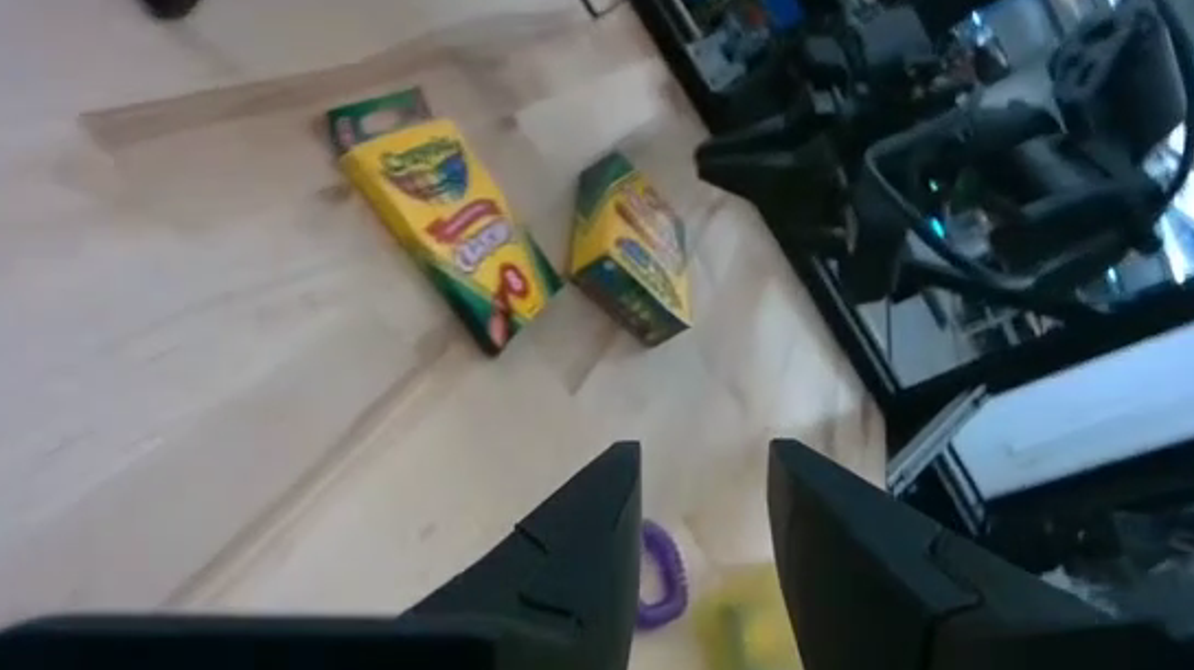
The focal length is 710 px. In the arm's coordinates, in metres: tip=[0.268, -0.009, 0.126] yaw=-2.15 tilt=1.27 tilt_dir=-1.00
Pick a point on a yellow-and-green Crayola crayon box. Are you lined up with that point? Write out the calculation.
Yellow-and-green Crayola crayon box: at (627, 237)
Spot straight below the gripper: (240, 647)
Offset right in the picture ≈ 0.115 m
Offset up in the picture ≈ 0.240 m
Picture right, in the arm's axes = (cos(yaw), sin(yaw)) = (cos(-2.15), sin(-2.15)) = (-0.547, -0.837)
Picture up, in the arm's axes = (-sin(yaw), cos(yaw)) = (0.837, -0.547)
Move = offset right × picture right + offset up × picture up = 0.115 × (-0.547, -0.837) + 0.240 × (0.837, -0.547) = (0.138, -0.228) m
Target = tip + move = (0.268, -0.009) + (0.138, -0.228) = (0.406, -0.237) m
Distance to move = √(0.138² + (-0.228)²) = 0.267 m
Lined up (within 0.02 m)? 0.267 ≥ 0.02, so no
